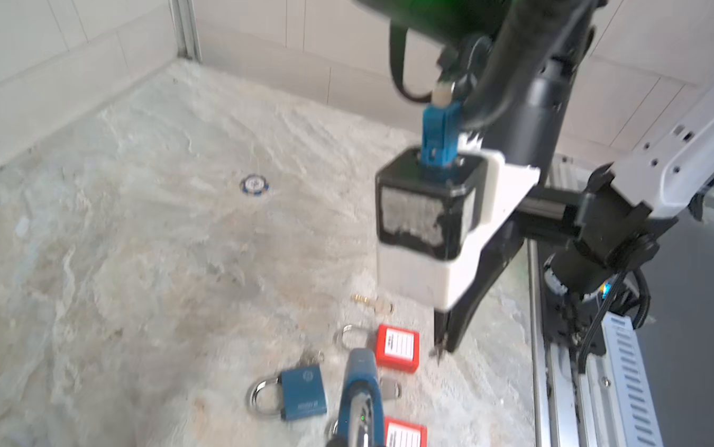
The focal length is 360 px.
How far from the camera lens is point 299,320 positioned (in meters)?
0.392

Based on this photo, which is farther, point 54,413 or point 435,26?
point 54,413

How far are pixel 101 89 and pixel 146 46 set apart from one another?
127 millimetres

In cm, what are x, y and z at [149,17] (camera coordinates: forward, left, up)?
(68.0, 38.6, 35.5)

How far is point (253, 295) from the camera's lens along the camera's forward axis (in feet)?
1.324

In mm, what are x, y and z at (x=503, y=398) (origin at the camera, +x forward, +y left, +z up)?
(371, -156, -176)

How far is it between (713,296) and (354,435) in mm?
678

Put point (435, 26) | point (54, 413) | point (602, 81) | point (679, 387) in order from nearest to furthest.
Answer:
point (435, 26), point (54, 413), point (679, 387), point (602, 81)

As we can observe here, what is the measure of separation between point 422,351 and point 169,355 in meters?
0.266

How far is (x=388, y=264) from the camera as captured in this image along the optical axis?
0.130m

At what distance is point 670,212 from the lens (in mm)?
358

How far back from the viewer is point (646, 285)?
1.631 ft

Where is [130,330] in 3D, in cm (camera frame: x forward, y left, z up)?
(35.4, 23.4, -10.4)

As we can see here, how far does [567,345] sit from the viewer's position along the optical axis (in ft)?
1.373

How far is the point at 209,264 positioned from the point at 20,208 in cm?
24.8

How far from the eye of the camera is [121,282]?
388 millimetres

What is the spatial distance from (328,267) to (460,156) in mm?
343

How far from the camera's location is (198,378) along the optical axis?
333mm

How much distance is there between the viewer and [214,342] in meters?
0.360

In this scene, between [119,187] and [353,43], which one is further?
[353,43]

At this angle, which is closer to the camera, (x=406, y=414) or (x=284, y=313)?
(x=406, y=414)

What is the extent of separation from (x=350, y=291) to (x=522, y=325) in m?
0.217

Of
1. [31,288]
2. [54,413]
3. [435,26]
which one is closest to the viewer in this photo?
[435,26]
